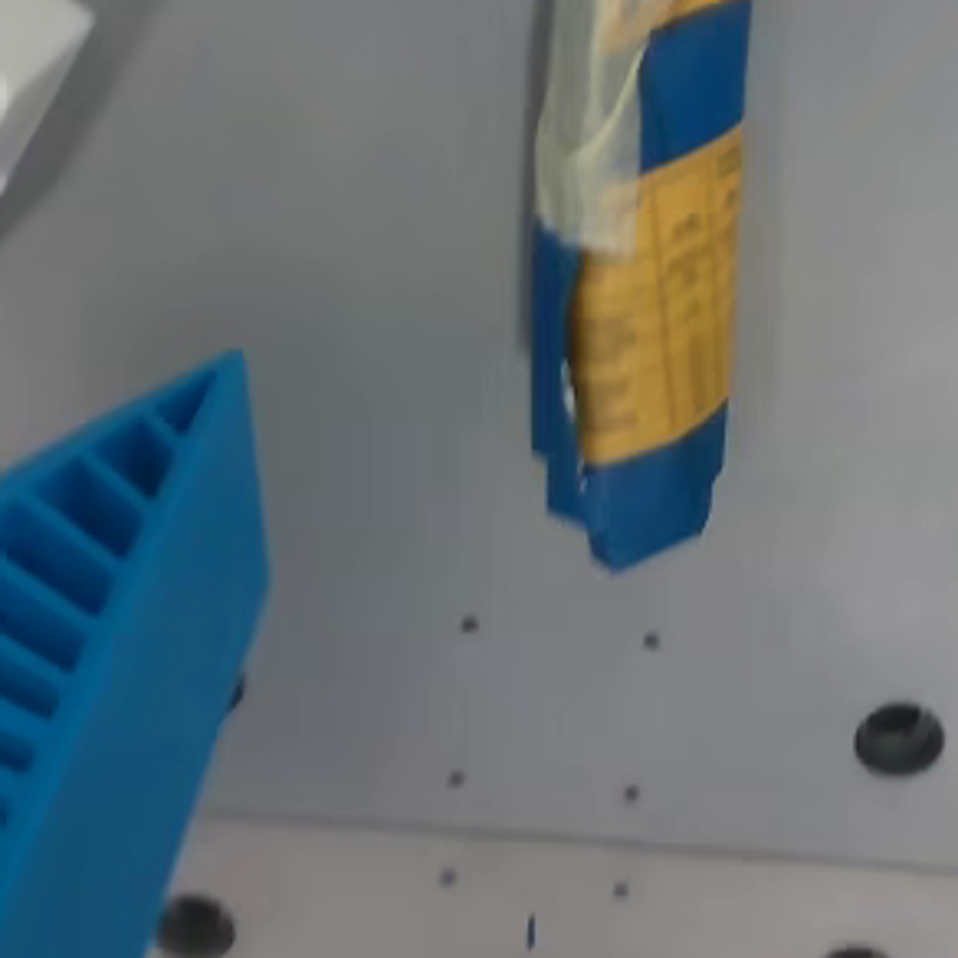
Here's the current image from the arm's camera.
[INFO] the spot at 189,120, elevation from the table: 0.000 metres.
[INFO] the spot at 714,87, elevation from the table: 0.020 metres.
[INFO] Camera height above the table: 0.336 metres.
